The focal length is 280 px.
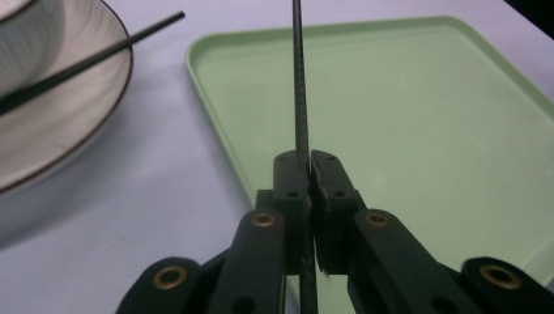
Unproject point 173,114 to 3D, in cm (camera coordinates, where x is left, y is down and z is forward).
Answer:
(7.0, -2.9, 19.1)

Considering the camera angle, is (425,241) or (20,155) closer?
(20,155)

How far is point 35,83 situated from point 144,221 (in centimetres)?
8.5

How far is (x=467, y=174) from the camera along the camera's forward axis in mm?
238

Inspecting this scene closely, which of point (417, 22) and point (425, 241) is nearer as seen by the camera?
point (425, 241)

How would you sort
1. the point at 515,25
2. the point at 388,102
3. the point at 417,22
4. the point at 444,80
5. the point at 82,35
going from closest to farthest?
the point at 82,35
the point at 388,102
the point at 444,80
the point at 417,22
the point at 515,25

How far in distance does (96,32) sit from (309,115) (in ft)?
0.512

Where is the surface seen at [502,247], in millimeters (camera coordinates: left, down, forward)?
(-167, 67, 208)

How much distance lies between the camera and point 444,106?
0.279 metres

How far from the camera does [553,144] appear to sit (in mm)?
299

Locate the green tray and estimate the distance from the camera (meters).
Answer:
[418,118], 0.258 meters

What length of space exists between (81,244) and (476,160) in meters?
0.298

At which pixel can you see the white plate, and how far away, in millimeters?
[64, 123], 158 millimeters

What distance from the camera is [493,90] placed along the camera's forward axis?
1.059ft

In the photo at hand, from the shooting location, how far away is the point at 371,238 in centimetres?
6.2

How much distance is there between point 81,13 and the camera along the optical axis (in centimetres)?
18.6

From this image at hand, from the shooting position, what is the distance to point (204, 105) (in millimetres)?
191

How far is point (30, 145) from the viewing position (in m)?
0.148

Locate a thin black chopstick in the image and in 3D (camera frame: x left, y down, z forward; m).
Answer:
[299, 84], at (-0.010, -0.033, 0.130)

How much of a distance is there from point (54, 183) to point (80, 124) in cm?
3.4
